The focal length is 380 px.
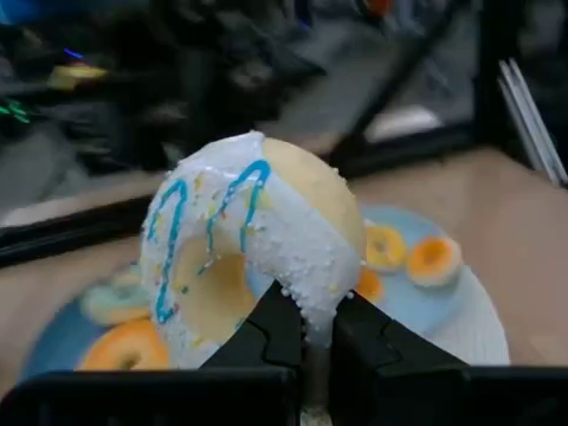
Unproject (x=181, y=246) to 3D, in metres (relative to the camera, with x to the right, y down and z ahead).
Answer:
(-0.031, 0.010, 0.116)

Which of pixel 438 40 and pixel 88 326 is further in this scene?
pixel 438 40

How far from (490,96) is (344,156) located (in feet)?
0.670

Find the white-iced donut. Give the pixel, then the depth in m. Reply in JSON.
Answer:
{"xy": [244, 241], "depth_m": 0.101}

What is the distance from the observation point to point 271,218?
0.317 feet

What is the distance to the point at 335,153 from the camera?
0.517m

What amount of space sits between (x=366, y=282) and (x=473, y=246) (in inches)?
5.05

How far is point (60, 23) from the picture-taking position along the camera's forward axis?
91.9cm

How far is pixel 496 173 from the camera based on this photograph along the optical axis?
0.487m

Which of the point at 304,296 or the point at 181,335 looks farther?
the point at 181,335

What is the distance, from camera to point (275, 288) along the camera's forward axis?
94 mm

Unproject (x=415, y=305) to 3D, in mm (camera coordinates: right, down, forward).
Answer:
(107, 75, 315)

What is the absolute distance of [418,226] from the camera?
37.5 cm

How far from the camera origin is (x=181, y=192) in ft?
0.371

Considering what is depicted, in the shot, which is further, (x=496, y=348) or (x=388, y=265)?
(x=388, y=265)

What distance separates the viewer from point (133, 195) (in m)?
0.571

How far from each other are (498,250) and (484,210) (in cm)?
6.8

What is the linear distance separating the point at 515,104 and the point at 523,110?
0.042ft
